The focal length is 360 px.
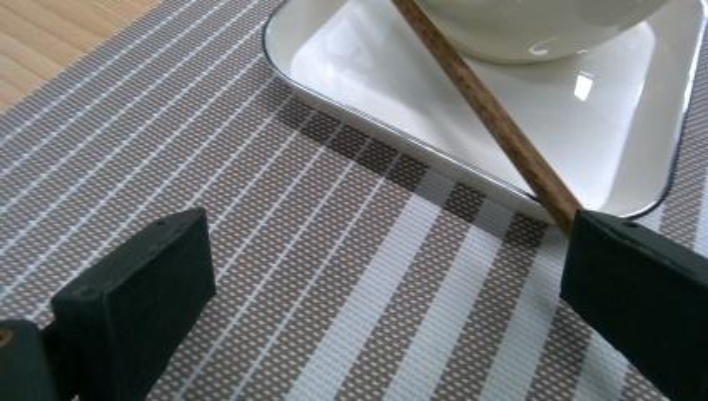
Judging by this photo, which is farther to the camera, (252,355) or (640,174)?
(640,174)

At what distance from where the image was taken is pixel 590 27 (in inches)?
4.65

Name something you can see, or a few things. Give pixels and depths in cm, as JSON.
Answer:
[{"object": "plate", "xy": [359, 69], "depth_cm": 15.4}, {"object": "mat", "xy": [293, 251], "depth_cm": 11.8}, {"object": "chopstick", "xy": [491, 117], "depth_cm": 11.5}, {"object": "bowl", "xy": [536, 25], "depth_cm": 11.9}]

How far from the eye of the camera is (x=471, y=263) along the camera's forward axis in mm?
118

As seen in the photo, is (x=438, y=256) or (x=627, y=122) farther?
(x=627, y=122)

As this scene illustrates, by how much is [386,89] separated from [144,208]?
10.2 cm

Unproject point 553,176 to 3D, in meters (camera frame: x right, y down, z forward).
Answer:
(0.058, -0.007, 0.105)

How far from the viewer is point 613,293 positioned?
0.075 metres

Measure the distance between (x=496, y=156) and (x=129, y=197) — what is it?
0.133 meters

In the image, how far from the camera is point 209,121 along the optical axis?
14.2 centimetres

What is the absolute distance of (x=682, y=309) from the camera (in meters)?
0.062

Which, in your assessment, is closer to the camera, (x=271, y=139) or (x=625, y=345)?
(x=625, y=345)

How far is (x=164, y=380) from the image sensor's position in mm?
100

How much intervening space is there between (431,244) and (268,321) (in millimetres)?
57

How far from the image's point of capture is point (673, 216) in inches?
5.05

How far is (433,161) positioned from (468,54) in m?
0.062

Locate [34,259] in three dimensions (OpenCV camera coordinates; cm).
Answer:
(-10.2, 1.9, 11.5)

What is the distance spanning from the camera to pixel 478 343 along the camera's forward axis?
10.7 centimetres
